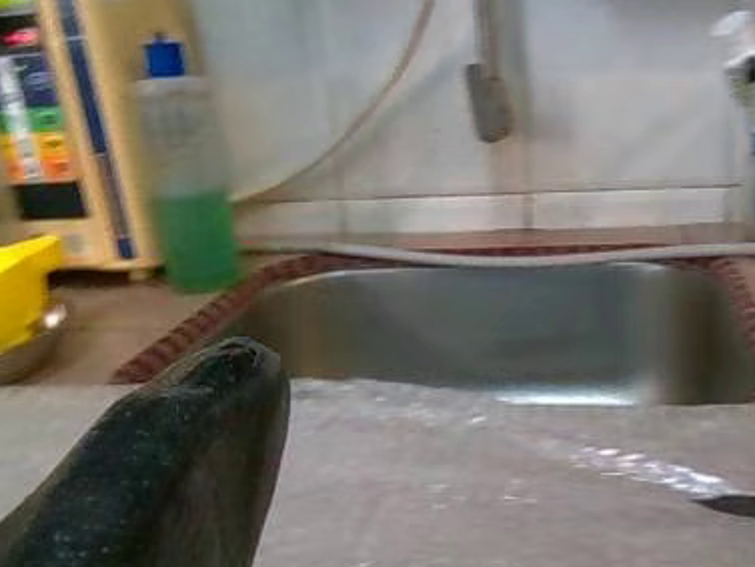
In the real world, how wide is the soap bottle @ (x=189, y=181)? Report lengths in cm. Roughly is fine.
Just about 6 cm.

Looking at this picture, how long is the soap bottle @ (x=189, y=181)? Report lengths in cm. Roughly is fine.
Somewhere around 20 cm.

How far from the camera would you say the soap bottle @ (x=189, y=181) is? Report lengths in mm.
That's 628 mm.

